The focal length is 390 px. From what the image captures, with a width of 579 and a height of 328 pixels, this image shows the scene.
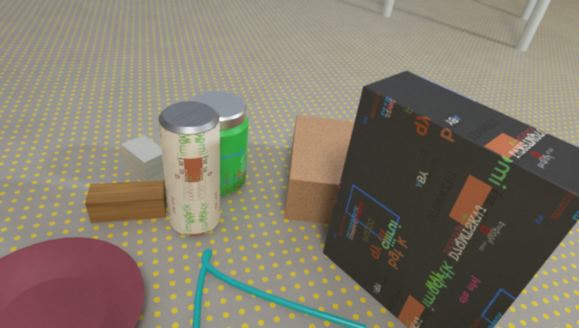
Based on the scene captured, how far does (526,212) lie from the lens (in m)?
0.230

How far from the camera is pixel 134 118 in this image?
56.8cm

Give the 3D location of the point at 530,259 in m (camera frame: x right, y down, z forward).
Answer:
(0.149, 0.059, 0.239)

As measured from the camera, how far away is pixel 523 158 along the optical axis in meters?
0.230

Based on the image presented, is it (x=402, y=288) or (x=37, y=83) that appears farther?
(x=37, y=83)

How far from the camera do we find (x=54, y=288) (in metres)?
0.336

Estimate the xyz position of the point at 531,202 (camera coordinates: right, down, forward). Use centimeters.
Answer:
(14.2, 2.3, 22.6)

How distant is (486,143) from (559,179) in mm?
43

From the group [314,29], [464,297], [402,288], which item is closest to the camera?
[464,297]

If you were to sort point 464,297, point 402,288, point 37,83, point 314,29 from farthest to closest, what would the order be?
1. point 314,29
2. point 37,83
3. point 402,288
4. point 464,297

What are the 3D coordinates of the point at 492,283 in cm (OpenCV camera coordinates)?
(13.9, 8.2, 26.5)

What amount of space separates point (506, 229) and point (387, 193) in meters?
0.089

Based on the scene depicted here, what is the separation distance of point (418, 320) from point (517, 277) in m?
0.108

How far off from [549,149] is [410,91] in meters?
0.098

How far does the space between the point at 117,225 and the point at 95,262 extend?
0.192ft

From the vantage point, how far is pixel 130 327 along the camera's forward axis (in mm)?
298

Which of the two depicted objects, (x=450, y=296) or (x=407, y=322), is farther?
(x=407, y=322)

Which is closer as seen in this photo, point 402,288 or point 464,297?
point 464,297

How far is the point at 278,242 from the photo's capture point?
16.08 inches

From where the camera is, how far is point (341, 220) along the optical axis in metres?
0.362

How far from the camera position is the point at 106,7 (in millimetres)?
944

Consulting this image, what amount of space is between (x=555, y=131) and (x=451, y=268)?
54.2 cm

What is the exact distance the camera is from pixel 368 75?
787 mm
